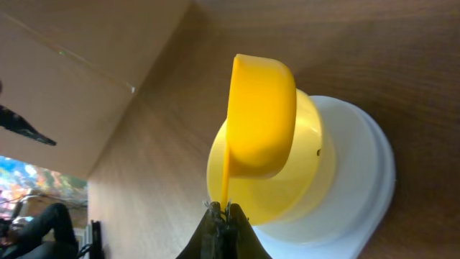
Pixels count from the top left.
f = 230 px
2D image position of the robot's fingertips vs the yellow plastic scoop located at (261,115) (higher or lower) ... lower
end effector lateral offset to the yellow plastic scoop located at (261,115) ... right: 1.6 cm
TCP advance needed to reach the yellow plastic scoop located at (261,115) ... 3.3 cm
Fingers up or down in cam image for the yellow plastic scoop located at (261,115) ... up
